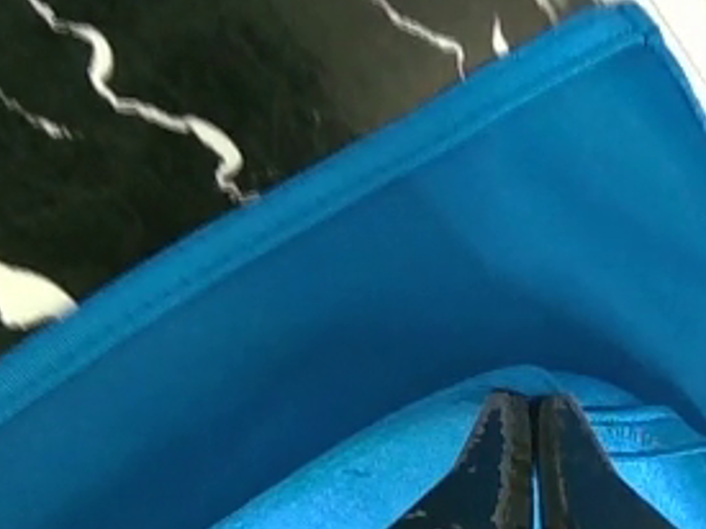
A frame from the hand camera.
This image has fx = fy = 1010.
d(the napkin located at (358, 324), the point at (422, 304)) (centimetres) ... 1.2
